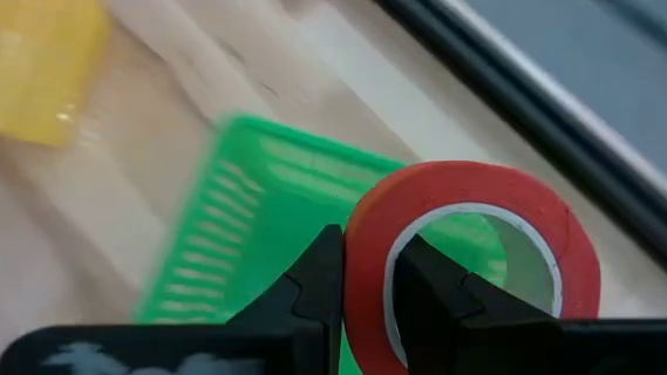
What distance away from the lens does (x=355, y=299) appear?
0.088 metres

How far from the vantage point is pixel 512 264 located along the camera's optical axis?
0.107m

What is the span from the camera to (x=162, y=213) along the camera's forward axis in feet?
0.693

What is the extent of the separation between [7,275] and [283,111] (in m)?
0.172

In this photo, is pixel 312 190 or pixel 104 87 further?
pixel 104 87

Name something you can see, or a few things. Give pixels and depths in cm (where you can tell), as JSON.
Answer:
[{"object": "bright green slatted basket", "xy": [269, 236], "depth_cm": 20.7}, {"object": "red tape roll", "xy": [467, 253]}]

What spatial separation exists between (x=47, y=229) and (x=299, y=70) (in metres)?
0.167

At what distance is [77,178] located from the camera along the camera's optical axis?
0.711 ft

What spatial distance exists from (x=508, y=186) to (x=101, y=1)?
276 millimetres

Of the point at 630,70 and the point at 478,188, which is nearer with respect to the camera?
the point at 478,188

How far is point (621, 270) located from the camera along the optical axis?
0.201m

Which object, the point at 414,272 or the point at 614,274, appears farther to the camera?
the point at 614,274

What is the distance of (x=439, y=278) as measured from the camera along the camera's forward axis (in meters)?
0.073

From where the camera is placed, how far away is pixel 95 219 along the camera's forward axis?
211 millimetres

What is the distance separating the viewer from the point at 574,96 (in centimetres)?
23.2

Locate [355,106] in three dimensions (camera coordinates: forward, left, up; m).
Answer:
(0.226, -0.013, 0.048)

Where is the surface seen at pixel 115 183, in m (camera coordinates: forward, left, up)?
(0.216, 0.123, 0.002)

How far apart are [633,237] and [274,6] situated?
24.9 centimetres
